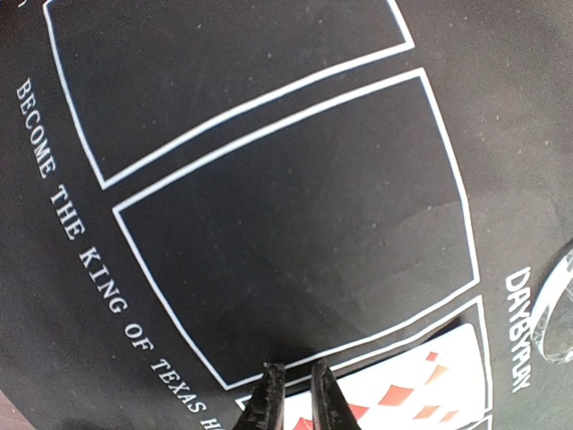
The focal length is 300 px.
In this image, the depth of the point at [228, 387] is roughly 3.6 inches.
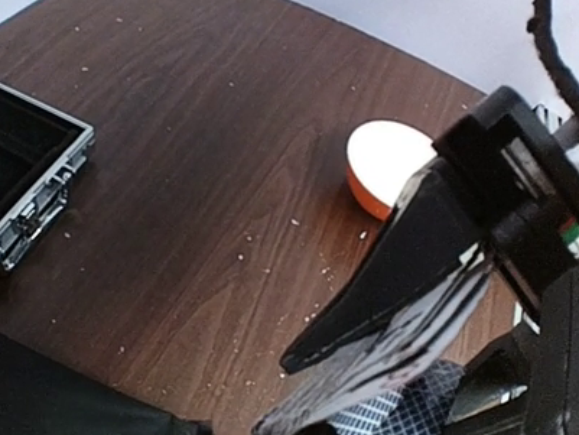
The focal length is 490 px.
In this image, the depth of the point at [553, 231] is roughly 4.2 inches.
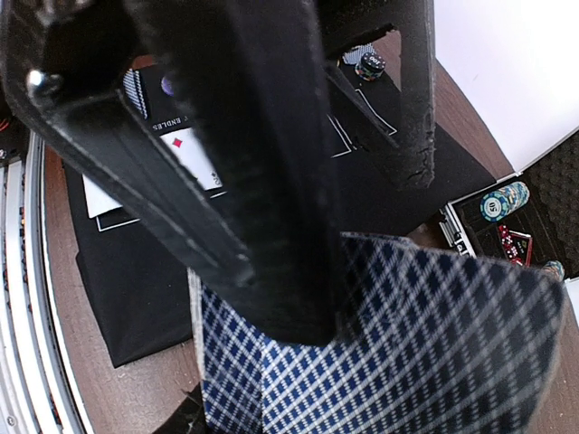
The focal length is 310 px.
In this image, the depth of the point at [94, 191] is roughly 10.4 inches.
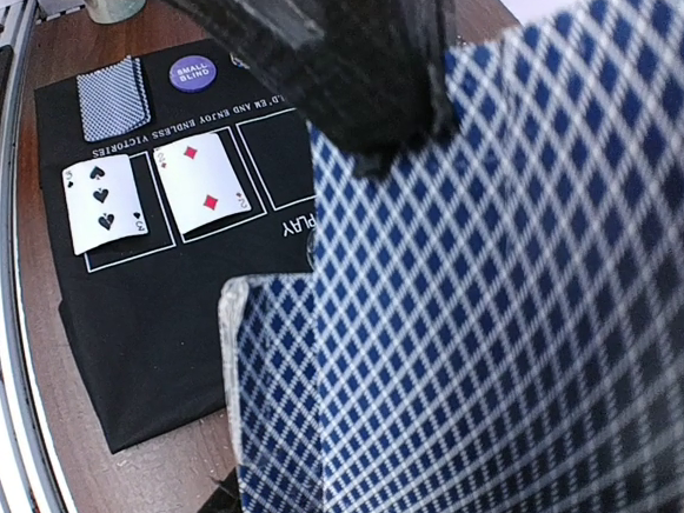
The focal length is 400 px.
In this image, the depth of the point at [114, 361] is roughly 9.4 inches.
